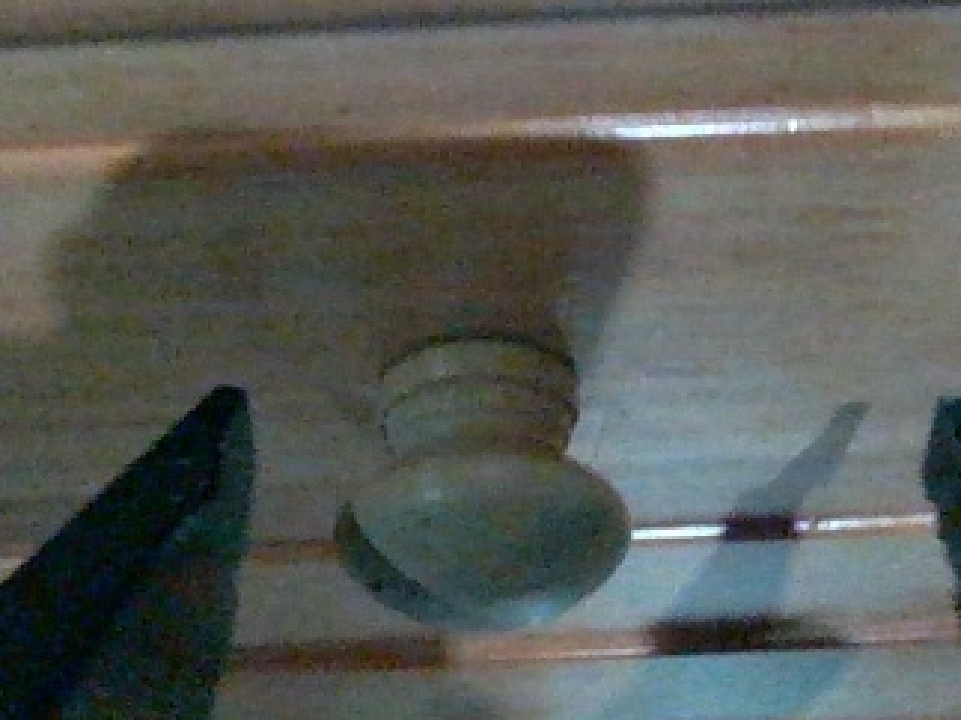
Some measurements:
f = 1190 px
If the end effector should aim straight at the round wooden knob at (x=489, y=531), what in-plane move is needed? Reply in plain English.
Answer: 0.8 centimetres to the left and 0.2 centimetres down, then it's aligned.
